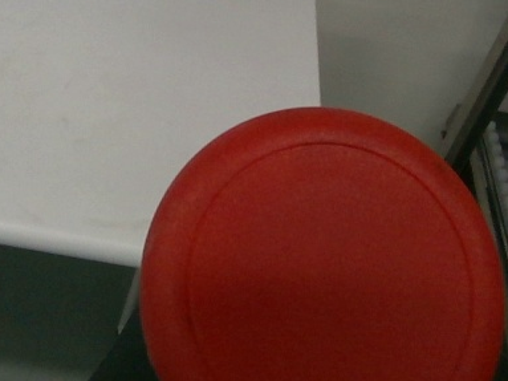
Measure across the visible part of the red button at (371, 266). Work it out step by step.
True size ≈ 4.3 cm
Edges: (142, 266), (500, 266)
Apparent size = 500 - 142 = 358 px
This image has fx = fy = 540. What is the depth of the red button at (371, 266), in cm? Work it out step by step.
Depth = focal length × true size / apparent size = 540 × 4.3 / 358 = 6.5 cm
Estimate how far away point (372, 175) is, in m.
0.065
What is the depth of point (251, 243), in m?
0.065
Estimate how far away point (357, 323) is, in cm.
6.3
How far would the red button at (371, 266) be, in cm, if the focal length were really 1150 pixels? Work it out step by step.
Depth = focal length × true size / apparent size = 1150 × 4.3 / 358 = 13.8 cm
